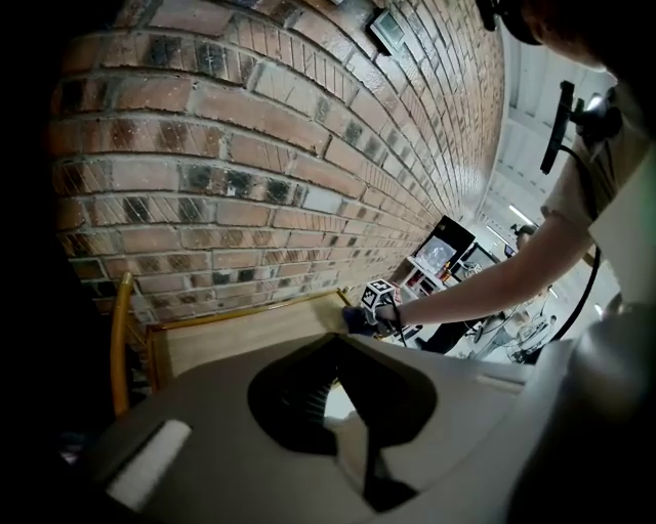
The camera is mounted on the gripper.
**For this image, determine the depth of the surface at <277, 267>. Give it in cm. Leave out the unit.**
44.9

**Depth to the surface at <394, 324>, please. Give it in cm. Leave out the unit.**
40.6

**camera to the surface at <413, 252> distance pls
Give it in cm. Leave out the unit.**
134.5

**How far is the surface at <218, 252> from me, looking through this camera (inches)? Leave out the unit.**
11.8

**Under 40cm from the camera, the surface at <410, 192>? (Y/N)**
N

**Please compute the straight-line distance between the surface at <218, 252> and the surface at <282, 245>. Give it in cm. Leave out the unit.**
15.8

